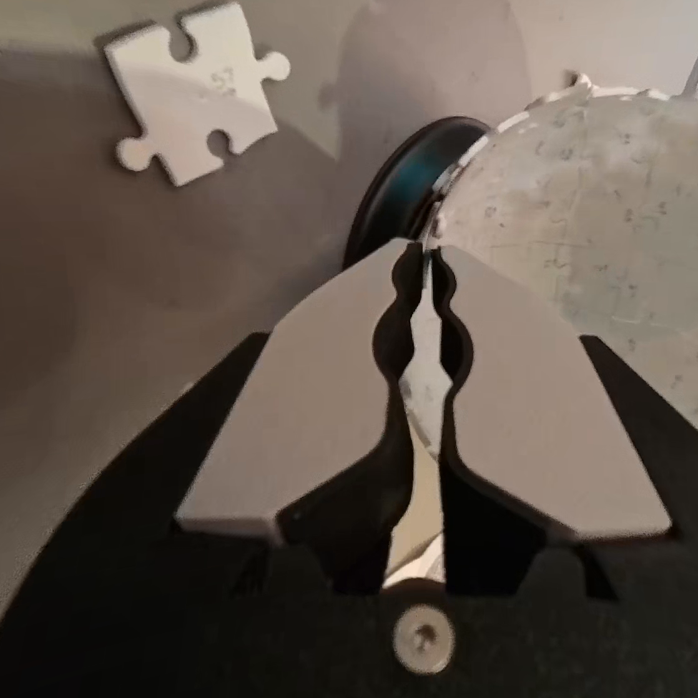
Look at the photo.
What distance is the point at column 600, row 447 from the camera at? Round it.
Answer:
7 centimeters
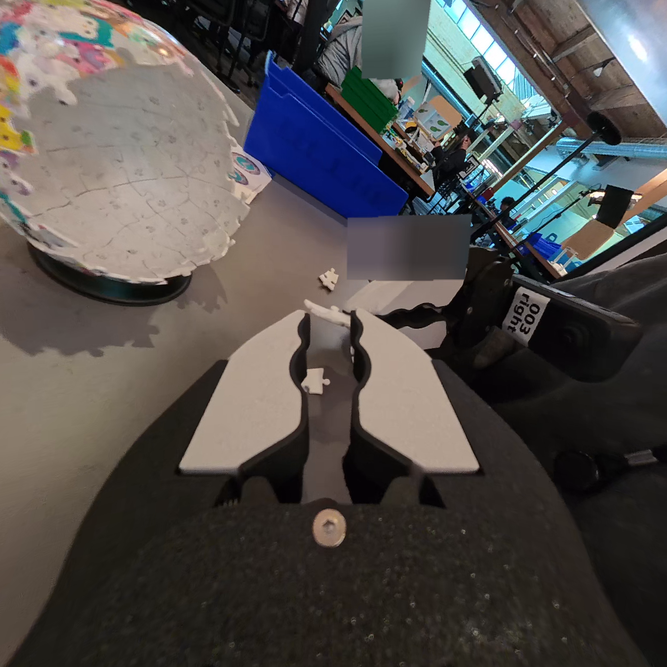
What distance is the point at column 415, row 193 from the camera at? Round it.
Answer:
170 centimeters
